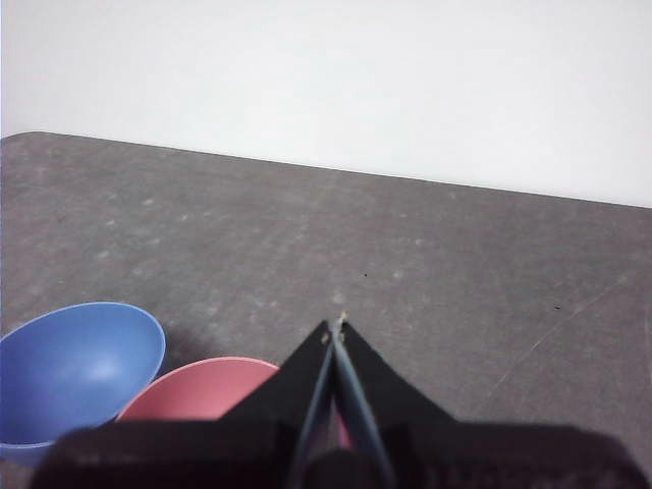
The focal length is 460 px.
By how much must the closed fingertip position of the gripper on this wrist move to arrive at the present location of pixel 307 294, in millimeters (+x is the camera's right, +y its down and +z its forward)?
(-32, 36, 413)

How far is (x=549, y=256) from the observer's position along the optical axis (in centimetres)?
61.8

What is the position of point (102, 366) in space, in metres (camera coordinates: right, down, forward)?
(-0.219, 0.117, 0.437)

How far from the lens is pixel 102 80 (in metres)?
0.856

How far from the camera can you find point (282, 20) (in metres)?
0.726

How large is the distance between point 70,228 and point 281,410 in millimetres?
679

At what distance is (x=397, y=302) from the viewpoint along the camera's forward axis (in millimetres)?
539

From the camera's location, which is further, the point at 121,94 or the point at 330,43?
the point at 121,94

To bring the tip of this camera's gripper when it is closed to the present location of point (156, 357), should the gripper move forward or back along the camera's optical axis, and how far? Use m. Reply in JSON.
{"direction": "forward", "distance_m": 0.265}

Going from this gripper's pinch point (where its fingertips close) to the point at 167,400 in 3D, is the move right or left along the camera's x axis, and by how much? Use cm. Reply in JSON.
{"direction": "left", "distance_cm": 12.9}

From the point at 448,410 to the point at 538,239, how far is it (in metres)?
0.335

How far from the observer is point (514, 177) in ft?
2.524

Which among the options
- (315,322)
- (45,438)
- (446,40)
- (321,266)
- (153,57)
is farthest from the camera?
(153,57)

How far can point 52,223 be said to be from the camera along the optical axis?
66.3cm

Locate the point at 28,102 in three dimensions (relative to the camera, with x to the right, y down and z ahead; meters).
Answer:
(-0.611, -0.281, 0.919)

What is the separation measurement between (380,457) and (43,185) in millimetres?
842

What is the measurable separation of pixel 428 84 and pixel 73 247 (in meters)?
0.566

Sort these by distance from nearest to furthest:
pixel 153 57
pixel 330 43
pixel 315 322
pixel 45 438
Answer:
1. pixel 45 438
2. pixel 315 322
3. pixel 330 43
4. pixel 153 57

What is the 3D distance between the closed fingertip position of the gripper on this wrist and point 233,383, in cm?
26.9

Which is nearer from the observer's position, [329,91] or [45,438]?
[45,438]

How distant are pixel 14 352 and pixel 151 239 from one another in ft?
0.858

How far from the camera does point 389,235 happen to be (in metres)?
0.656

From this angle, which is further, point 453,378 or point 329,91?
point 329,91

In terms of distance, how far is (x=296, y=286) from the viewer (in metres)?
0.559

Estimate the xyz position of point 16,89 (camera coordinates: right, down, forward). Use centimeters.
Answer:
(-62.8, -30.5, 90.9)

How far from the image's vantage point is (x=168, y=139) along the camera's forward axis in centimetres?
88.8

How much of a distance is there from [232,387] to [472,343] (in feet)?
0.834
